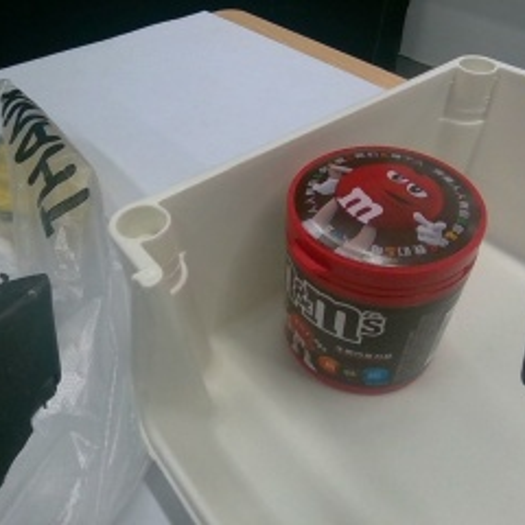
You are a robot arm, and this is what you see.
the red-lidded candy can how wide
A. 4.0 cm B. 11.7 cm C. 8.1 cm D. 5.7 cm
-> D
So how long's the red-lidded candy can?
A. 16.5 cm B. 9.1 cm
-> B
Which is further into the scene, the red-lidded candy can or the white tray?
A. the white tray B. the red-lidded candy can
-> A
